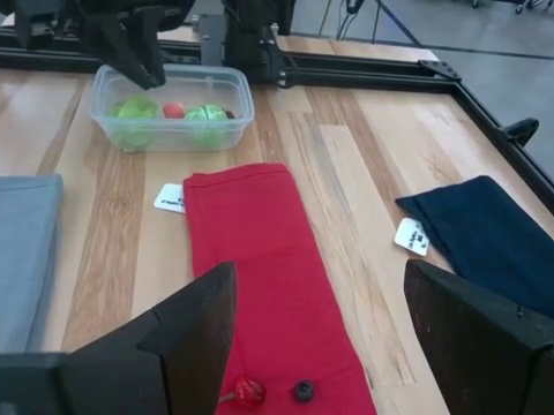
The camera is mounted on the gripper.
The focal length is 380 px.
> How far ahead of the fingertips is the red toy strawberry at (251, 392), measured along the gripper's pointing direction? Roughly is fine.
approximately 9 centimeters
> How far forward is the red cloth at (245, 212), measured from the fingertips along where the gripper points? Roughly is fine.
approximately 25 centimeters
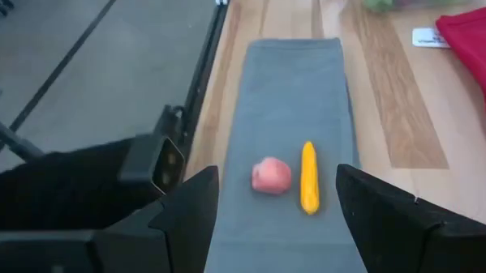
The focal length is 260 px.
> How far ahead of the fingertips is the red cloth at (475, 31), measured along the gripper's pointing direction? Roughly is fine.
approximately 22 centimeters
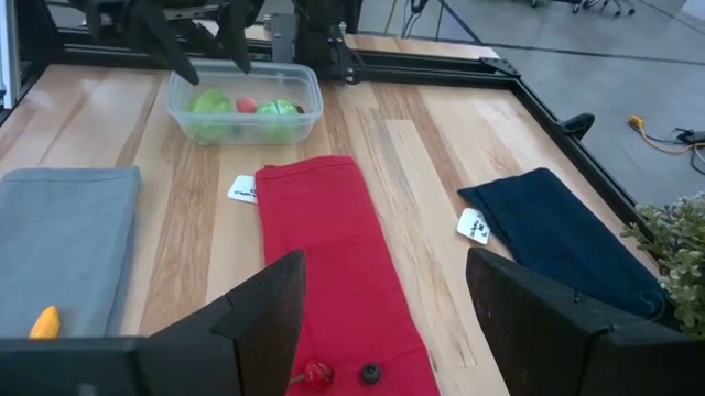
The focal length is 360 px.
> How far ahead of the fingertips is the red fruit at (246, 103), measured along the gripper's pointing direction? Roughly is fine.
approximately 36 centimeters
